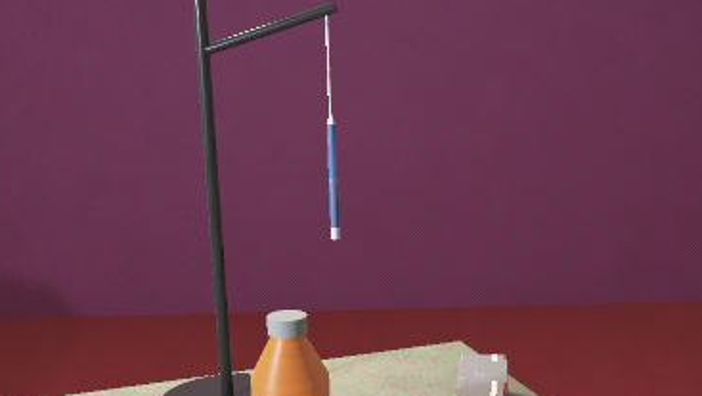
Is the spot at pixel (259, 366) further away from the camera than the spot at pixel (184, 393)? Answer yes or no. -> No
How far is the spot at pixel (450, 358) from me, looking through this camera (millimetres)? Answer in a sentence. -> By my estimate, the spot at pixel (450, 358) is 1079 millimeters from the camera.
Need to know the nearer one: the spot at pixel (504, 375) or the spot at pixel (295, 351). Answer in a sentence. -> In the depth comparison of the spot at pixel (504, 375) and the spot at pixel (295, 351), the closer one is the spot at pixel (295, 351).
